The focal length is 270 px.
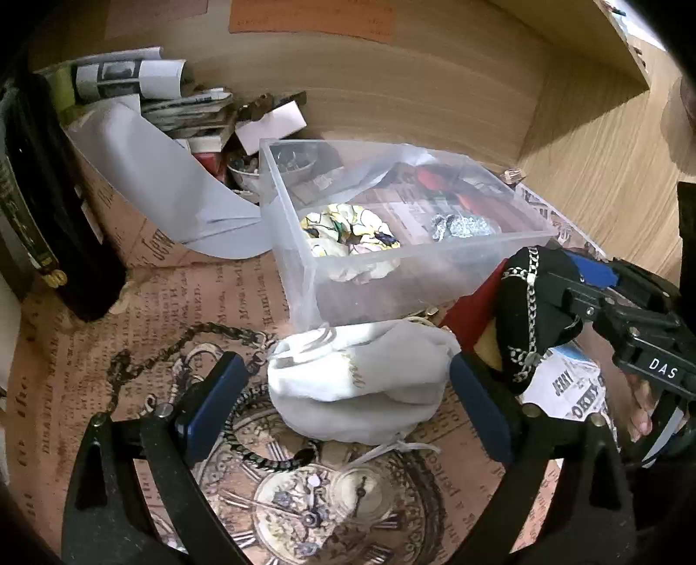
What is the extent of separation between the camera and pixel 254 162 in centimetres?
25.4

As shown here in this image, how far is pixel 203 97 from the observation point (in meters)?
0.175

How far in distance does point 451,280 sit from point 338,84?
0.940 ft

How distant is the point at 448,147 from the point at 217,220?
37.3 cm

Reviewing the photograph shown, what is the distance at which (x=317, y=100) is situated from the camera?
0.290m

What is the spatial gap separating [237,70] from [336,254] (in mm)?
270

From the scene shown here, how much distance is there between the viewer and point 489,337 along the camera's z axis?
13.3cm

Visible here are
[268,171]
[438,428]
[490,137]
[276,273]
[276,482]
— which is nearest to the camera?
[276,482]

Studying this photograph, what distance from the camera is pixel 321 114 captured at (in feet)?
1.008

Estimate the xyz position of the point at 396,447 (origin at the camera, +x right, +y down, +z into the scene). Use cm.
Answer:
(2.7, 9.3, 12.7)

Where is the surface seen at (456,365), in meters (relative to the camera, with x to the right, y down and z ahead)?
(0.046, 0.036, 0.103)

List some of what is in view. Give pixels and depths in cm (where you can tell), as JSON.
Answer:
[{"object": "silver scrunchie", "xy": [463, 226], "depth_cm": 24.6}, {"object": "clear plastic box", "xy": [278, 204]}, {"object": "yellow-white scrunchie", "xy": [348, 228], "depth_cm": 22.5}, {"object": "chain necklace", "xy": [182, 343]}, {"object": "silver chain", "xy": [528, 299]}, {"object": "white drawstring pouch", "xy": [357, 378], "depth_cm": 10.4}]

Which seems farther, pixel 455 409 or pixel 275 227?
pixel 275 227

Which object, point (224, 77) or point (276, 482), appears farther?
point (224, 77)

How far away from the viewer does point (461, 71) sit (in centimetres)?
28.4

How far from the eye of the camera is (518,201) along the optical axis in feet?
0.792

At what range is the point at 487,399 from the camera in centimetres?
7.4

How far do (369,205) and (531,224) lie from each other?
0.183 m
